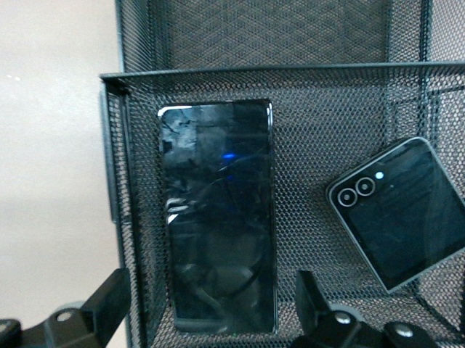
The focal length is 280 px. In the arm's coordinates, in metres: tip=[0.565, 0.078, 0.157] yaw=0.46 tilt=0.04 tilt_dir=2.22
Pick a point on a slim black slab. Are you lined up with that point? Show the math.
Slim black slab: pixel (219, 218)
Where the gripper would land: (218, 258)
Offset right in the picture ≈ 0.001 m
Offset up in the picture ≈ 0.029 m
Picture right, in the arm's axes = (cos(yaw), sin(yaw)) = (cos(0.46), sin(0.46)) = (0.896, 0.444)
Picture up, in the arm's axes = (-sin(yaw), cos(yaw)) = (-0.444, 0.896)
Move = offset right · picture right + offset up · picture up = 0.001 · (0.896, 0.444) + 0.029 · (-0.444, 0.896) = (-0.012, 0.026) m
Goal = tip + move = (0.565, 0.078) + (-0.012, 0.026) = (0.553, 0.104) m
Length of the move = √((-0.012)² + 0.026²) = 0.029 m
Lined up (within 0.02 m)? 0.029 ≥ 0.02, so no
